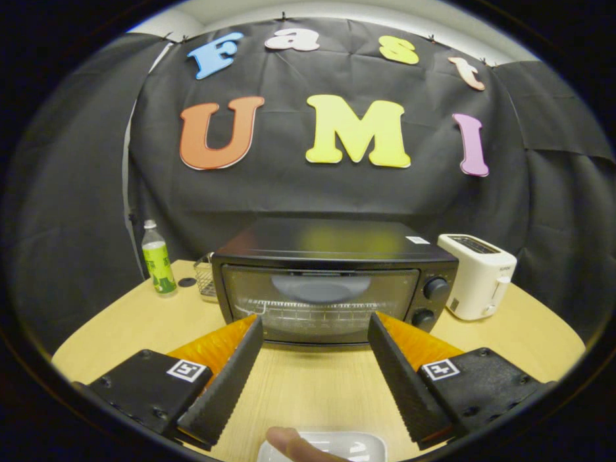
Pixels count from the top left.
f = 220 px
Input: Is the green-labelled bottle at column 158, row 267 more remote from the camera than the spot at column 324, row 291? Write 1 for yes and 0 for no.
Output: 1
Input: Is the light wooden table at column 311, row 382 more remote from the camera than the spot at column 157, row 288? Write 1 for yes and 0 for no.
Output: 0
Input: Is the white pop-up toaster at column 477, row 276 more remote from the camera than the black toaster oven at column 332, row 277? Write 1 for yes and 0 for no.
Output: 1
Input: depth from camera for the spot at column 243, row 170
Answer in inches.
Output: Approx. 24.1 in
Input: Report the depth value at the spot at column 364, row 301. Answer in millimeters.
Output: Approx. 252 mm
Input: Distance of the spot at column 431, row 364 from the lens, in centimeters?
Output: Approx. 6.1 cm
